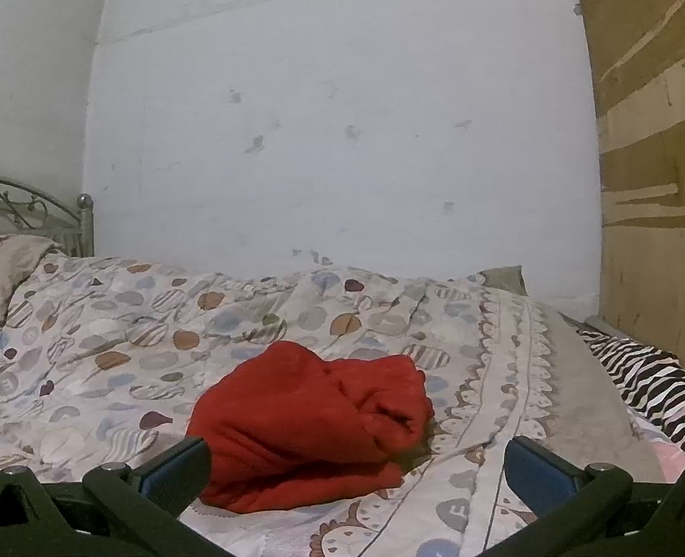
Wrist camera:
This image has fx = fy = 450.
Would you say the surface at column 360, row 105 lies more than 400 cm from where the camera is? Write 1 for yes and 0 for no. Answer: 0
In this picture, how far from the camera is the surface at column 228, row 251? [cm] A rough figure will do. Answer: Roughly 183 cm.
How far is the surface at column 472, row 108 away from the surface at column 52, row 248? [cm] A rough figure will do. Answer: Roughly 151 cm in a straight line.
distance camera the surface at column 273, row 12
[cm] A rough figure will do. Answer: Maybe 173 cm.
